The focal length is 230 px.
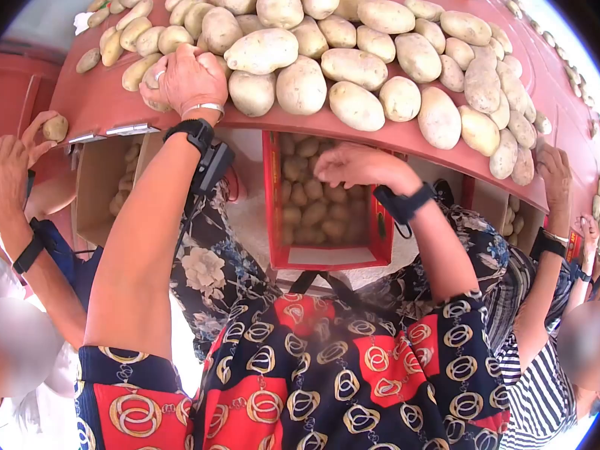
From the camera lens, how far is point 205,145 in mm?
218

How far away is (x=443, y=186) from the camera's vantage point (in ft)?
2.17

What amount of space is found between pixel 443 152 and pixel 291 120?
223 mm

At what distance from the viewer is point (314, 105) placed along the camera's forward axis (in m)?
0.24

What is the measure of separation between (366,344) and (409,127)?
28.1 centimetres

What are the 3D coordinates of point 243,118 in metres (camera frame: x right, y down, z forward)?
(-0.074, -0.146, 0.284)

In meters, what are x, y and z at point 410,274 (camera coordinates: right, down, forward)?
(0.198, 0.085, 0.374)

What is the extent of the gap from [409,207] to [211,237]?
263mm

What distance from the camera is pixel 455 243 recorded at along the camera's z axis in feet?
0.80

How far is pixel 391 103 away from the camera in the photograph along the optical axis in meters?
0.24

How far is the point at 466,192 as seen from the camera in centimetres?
66.8

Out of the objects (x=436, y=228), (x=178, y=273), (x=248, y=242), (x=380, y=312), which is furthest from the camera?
(x=248, y=242)

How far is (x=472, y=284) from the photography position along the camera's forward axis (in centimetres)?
23.2

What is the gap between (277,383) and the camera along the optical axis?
0.573 ft

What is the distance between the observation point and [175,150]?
0.18 metres

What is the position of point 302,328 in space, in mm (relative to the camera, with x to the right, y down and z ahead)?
(4, 132, 276)

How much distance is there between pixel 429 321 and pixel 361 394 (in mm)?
136

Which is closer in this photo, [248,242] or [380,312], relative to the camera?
[380,312]

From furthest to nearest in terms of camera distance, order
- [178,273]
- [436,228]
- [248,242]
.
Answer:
[248,242]
[178,273]
[436,228]

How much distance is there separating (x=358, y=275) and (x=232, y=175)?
1.691ft

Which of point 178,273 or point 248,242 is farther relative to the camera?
point 248,242

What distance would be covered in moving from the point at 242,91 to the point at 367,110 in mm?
146
